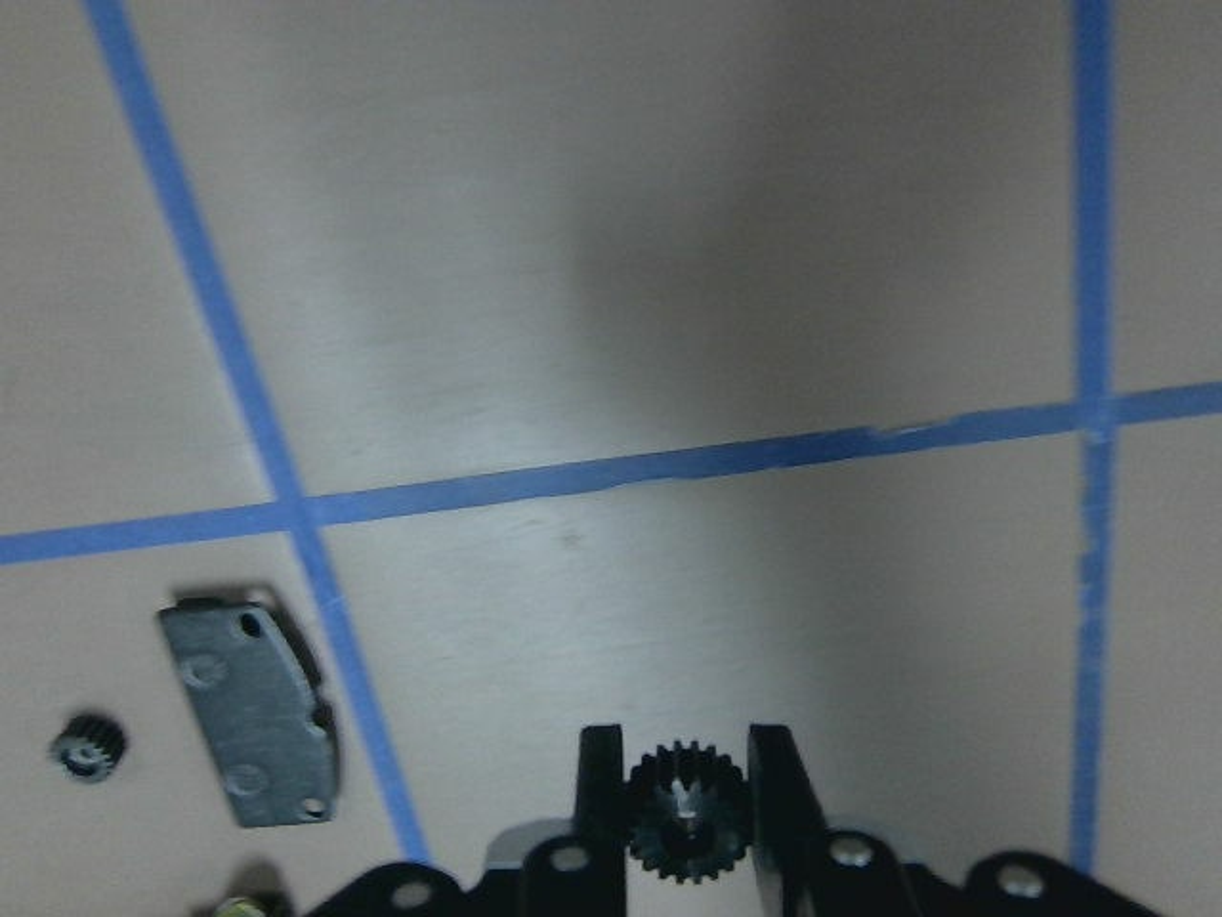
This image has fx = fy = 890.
If a tracker's offset is estimated x minus true x (rightward positive), and it put the estimate on the small black toothed bearing gear at (90, 746) when the truth was the small dark bearing gear at (690, 797), is the offset negative or positive?
=> Negative.
If you ran np.flipud on the photo, which side would the small black toothed bearing gear at (90, 746) appear on, right or left?
=> Left.
